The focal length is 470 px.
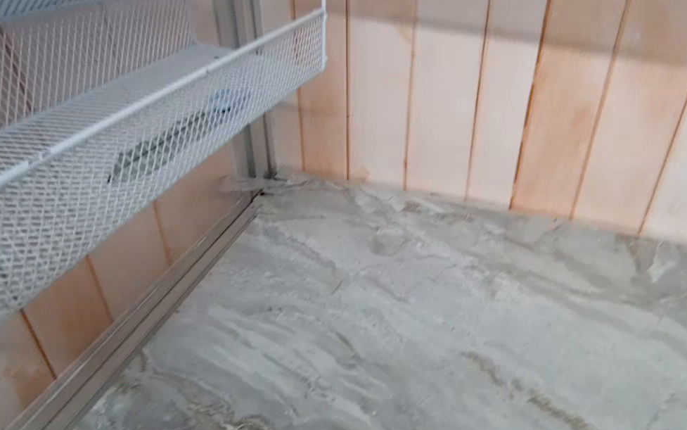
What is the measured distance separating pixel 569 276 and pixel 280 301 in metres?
0.240

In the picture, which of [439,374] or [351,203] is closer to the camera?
[439,374]

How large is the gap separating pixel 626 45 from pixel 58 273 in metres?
0.438

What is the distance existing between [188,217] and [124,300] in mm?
89

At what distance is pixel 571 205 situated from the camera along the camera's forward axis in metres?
0.471

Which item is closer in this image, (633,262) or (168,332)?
(168,332)

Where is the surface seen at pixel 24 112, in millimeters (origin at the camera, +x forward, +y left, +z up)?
(294, 172, 53)

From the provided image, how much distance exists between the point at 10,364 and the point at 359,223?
10.51 inches

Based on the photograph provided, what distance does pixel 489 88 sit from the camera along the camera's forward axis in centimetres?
44.9

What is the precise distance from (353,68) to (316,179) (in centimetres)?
11.6

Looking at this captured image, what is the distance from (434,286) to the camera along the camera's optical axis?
1.246 ft

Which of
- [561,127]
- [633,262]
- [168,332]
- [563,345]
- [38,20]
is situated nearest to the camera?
[38,20]

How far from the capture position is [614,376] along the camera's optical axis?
30.0cm

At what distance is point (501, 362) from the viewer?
317 millimetres

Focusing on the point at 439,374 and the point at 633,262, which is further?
the point at 633,262

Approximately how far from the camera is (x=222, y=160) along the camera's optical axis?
0.509m

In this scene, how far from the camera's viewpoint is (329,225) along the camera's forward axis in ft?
1.483

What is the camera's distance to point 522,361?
316 mm

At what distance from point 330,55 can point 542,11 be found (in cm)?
21.2

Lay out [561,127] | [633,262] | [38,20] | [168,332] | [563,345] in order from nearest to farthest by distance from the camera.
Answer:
[38,20]
[563,345]
[168,332]
[633,262]
[561,127]

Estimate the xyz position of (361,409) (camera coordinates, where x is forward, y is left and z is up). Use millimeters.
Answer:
(297, -14, -113)

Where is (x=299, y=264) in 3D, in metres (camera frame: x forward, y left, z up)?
(0.409, 0.033, -0.039)

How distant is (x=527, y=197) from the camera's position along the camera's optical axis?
0.485 m
